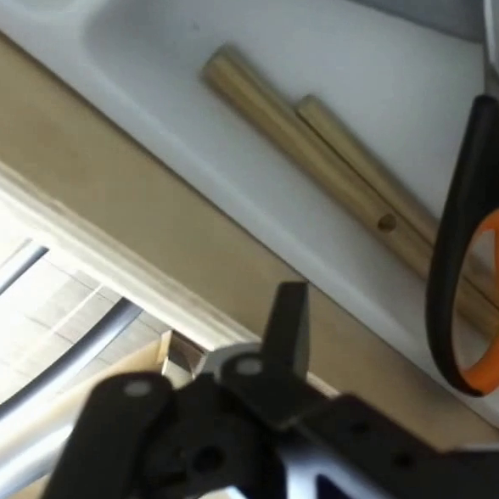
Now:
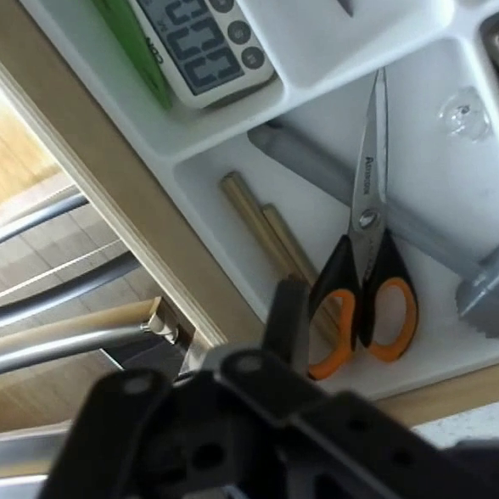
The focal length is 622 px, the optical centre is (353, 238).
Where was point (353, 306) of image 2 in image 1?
out of view
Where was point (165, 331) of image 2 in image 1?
hidden
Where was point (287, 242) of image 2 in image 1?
[360, 159]
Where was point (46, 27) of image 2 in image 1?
out of view
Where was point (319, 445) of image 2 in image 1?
on the gripper
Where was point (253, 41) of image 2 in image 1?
out of view
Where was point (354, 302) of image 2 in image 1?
out of view
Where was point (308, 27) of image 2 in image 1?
out of view
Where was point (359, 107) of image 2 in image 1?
out of view
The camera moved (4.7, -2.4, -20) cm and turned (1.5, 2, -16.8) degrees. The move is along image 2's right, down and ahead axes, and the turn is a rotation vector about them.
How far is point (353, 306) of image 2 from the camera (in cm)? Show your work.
Match in image 1: out of view, so can't triangulate
Depth ≈ 41.5 cm
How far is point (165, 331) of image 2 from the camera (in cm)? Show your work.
Match in image 1: hidden, so can't triangulate
Depth ≈ 45.0 cm
